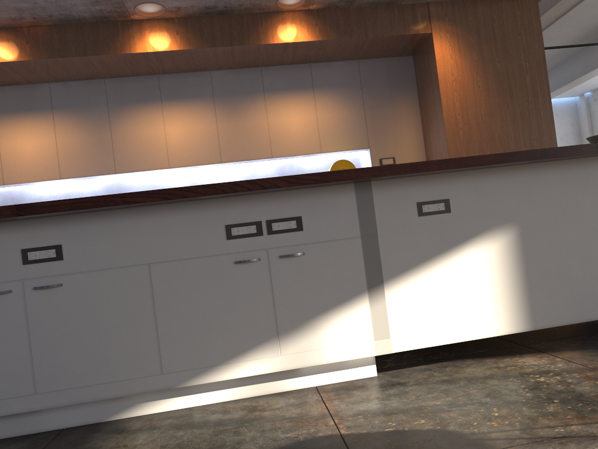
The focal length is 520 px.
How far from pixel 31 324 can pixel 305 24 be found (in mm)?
3431

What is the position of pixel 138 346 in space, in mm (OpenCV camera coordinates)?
(-790, 480, 2234)

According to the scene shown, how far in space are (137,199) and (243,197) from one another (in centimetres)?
45

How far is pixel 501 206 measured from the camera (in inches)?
98.3

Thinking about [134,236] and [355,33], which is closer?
[134,236]

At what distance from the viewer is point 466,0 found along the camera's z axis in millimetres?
4761

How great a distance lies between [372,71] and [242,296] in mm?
3572

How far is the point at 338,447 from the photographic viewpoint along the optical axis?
1644mm

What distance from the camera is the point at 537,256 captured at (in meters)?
2.52

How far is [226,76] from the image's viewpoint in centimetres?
497

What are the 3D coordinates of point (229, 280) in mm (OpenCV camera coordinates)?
(-408, 198, 2298)

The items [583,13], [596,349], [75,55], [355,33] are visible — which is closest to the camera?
[596,349]

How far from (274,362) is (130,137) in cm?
332

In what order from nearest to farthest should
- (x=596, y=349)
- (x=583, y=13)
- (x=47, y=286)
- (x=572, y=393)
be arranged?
1. (x=572, y=393)
2. (x=47, y=286)
3. (x=596, y=349)
4. (x=583, y=13)

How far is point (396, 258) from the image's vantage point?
2.41m

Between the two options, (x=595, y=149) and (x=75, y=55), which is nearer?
(x=595, y=149)

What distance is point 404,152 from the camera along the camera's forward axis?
521 centimetres

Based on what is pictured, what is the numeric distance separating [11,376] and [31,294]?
35 cm

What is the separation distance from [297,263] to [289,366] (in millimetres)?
465

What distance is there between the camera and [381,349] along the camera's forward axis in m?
2.39

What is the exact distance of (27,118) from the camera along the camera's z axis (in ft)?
15.4

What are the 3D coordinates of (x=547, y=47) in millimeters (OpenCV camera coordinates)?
(3664, -3043, 8373)

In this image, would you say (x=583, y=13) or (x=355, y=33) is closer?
(x=355, y=33)
